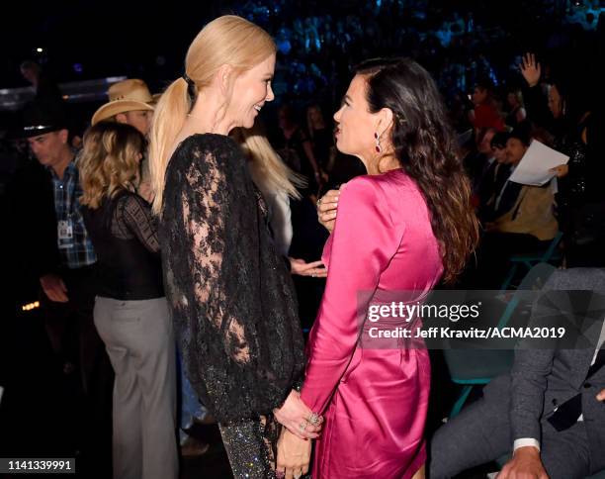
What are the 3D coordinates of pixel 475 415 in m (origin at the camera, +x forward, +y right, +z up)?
(2.40, 0.69, -0.70)

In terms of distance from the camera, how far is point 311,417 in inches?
61.8

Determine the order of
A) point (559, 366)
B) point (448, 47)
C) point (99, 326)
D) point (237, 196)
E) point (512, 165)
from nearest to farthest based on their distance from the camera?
point (237, 196)
point (559, 366)
point (99, 326)
point (512, 165)
point (448, 47)

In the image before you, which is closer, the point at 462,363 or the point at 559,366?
the point at 559,366

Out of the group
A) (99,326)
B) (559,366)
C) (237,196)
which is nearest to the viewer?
(237,196)

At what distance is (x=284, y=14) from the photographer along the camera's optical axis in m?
9.80

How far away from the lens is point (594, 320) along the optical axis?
7.06ft

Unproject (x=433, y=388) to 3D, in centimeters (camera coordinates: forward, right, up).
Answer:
(402, 87, -99)

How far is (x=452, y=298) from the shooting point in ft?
13.9

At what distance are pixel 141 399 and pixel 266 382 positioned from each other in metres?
1.70

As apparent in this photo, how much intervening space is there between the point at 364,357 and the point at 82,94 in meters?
13.1

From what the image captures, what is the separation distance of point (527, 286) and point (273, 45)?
76.8 inches

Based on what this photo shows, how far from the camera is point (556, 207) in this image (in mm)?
5051

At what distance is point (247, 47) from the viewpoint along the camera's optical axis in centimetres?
162

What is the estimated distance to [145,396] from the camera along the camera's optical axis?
2891mm

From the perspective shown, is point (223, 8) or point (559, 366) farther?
point (223, 8)

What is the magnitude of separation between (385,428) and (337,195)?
2.31 ft

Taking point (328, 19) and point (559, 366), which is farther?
point (328, 19)

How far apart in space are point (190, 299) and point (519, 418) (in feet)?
4.36

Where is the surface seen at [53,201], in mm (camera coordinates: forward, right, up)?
(3840, -1582, 242)

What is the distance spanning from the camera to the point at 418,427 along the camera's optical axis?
1.75 m

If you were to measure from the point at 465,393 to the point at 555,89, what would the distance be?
10.5ft

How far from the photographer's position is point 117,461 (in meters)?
2.98
